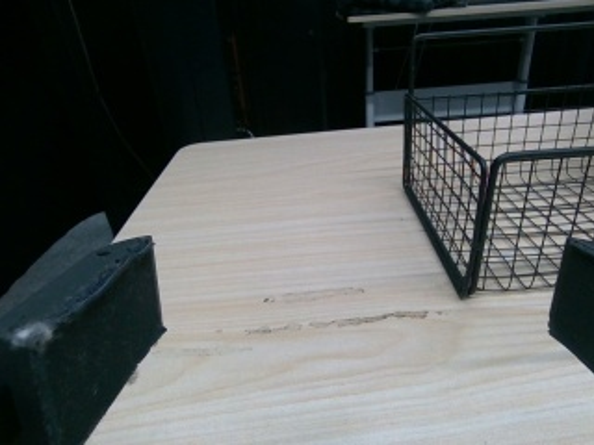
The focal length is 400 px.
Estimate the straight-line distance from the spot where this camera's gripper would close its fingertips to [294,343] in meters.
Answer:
0.10

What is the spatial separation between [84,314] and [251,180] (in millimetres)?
331

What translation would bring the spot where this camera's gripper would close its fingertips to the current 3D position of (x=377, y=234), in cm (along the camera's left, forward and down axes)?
(-4.1, 16.7, 0.1)

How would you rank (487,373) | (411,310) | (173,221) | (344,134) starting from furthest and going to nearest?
(344,134) → (173,221) → (411,310) → (487,373)

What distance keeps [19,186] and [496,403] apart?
140.6cm

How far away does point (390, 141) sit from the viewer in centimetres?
44.8

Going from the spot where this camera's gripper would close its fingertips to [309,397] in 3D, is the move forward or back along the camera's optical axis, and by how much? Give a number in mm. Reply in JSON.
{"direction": "forward", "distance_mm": 58}

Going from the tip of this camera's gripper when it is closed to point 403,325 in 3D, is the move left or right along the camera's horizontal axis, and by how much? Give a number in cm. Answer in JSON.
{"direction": "right", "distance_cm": 3.8}

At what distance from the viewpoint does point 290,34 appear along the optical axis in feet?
5.22

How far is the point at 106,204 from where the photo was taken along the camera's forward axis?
143.4 cm

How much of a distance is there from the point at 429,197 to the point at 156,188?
0.843 ft

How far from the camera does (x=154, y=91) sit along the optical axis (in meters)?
1.36

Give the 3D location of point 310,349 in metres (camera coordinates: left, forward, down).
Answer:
(-0.007, 0.195, 0.062)

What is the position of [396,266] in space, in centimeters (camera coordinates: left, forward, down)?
(-6.1, 24.6, 2.7)

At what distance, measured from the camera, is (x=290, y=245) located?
11.01 inches

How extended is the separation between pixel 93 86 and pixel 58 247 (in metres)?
0.60

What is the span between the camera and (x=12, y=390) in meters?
0.05

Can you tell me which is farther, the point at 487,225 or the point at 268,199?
the point at 268,199

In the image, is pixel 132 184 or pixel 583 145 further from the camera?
pixel 132 184

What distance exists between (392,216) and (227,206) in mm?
139

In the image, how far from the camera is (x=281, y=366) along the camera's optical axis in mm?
188

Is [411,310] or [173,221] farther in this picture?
[173,221]

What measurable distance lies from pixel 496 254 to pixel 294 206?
0.16 m

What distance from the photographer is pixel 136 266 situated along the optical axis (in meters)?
0.08

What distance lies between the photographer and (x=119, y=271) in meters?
0.07

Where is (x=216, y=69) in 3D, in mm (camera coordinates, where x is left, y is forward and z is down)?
(261, 1324, -498)

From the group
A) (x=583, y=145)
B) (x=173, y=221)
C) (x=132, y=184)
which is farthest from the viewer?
(x=132, y=184)
